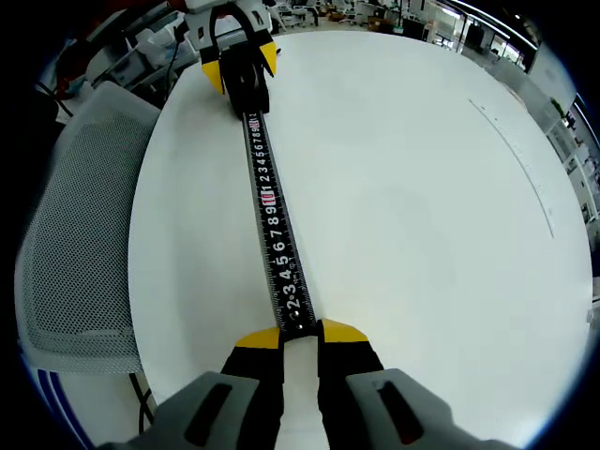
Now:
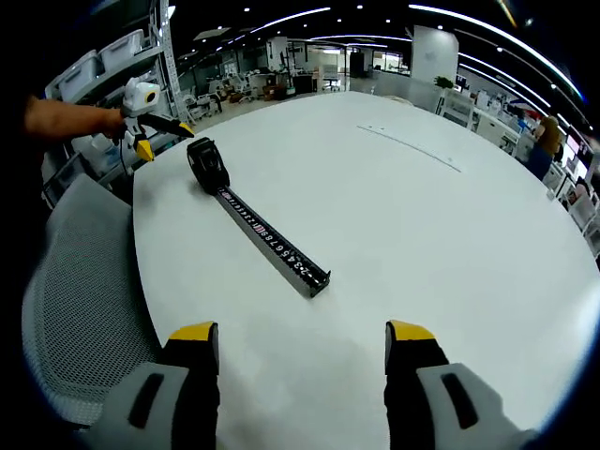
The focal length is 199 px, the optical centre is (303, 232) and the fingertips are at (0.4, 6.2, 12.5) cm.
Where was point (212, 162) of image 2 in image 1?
[243, 77]
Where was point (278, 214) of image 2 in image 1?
[315, 168]
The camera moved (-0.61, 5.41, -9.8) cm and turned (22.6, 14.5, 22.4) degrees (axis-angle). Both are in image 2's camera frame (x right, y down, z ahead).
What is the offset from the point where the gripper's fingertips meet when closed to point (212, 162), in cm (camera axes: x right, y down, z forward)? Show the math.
In image 1: (243, 77)
Lens distortion: too large to triangulate
Depth by eye ≈ 27.4 cm
Right of the camera ≈ -14.2 cm
Down from the camera ≈ -10.8 cm
From the fingertips = (right, down, depth) − fingertips = (-14.2, -10.8, 27.4) − (0.4, 6.2, 12.5) = (-14.6, -17.0, 14.9) cm
Is that point where the fingertips would close? no
